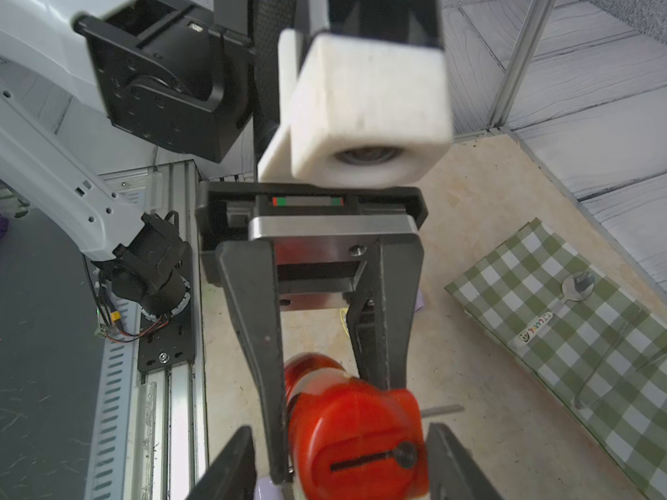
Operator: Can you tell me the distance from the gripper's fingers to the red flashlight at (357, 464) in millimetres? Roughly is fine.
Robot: about 8mm
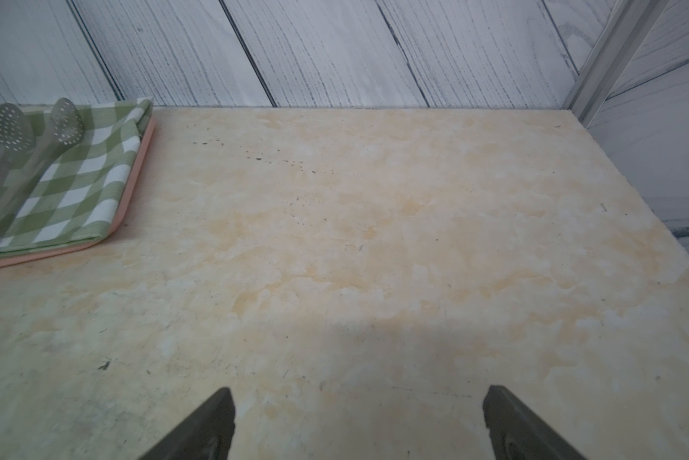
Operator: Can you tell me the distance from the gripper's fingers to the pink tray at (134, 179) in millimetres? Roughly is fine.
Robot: about 289mm
